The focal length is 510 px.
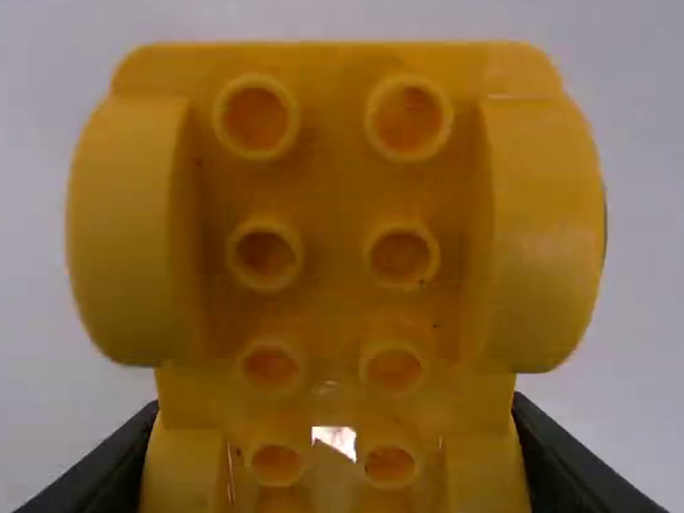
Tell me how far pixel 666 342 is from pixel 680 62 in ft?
0.349

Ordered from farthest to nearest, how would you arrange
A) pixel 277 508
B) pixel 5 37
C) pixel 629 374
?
1. pixel 629 374
2. pixel 5 37
3. pixel 277 508

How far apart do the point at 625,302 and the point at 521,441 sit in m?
0.146

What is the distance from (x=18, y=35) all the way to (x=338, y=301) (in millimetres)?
182

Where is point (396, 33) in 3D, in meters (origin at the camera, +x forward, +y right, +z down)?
(0.182, 0.020, -0.081)

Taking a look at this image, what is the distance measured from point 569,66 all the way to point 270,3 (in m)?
0.112

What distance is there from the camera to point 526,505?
0.073 m

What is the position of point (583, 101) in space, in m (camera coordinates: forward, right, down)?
(0.188, 0.090, -0.058)

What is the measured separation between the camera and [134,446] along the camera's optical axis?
2.92 inches

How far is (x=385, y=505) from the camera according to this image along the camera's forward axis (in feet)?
0.256

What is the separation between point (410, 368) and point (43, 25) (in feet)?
0.613

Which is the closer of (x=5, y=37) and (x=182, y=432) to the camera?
(x=182, y=432)

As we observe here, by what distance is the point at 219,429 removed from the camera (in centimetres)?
7.4

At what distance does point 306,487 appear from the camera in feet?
0.258

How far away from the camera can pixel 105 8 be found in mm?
177

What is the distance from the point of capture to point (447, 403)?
7.2cm

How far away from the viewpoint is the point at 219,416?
73 mm

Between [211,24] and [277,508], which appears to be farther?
[211,24]

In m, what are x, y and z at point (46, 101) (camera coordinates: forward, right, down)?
(0.180, -0.108, -0.056)

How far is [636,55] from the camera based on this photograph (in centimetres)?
18.7

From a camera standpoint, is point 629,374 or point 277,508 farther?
point 629,374

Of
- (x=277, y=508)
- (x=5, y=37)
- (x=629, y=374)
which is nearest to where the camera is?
(x=277, y=508)

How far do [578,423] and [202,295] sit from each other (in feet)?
0.620
